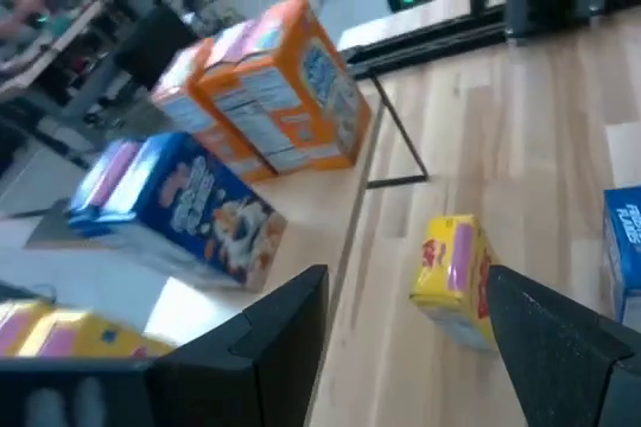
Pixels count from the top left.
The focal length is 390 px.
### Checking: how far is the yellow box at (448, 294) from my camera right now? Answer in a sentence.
As far as I can tell, the yellow box at (448, 294) is 26.9 cm from the camera.

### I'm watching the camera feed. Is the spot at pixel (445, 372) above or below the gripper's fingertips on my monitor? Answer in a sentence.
In the 2D image, the spot at pixel (445, 372) is below the gripper's fingertips.

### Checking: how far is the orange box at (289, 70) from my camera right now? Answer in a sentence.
As far as I can tell, the orange box at (289, 70) is 27.3 cm from the camera.

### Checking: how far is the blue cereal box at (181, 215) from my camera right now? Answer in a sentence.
As far as I can tell, the blue cereal box at (181, 215) is 25.4 cm from the camera.

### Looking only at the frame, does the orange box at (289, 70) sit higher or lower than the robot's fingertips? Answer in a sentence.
In the frame, the orange box at (289, 70) appears higher than the robot's fingertips.

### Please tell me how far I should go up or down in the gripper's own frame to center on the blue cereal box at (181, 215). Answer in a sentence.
For the arm to point straight at the blue cereal box at (181, 215), its up/down shift in the gripper frame is 3.0 cm down.

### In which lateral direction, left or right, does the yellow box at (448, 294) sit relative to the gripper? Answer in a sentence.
Relative to the gripper, the yellow box at (448, 294) is on the right.

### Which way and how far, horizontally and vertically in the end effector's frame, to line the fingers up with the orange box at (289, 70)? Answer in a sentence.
The in-plane displacement from the gripper axis to the orange box at (289, 70) amounts to 7.4 cm to the left and 6.0 cm up.

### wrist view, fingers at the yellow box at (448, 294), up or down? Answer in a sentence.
To point straight at the yellow box at (448, 294), the robot's hand shifts in its camera picture down.

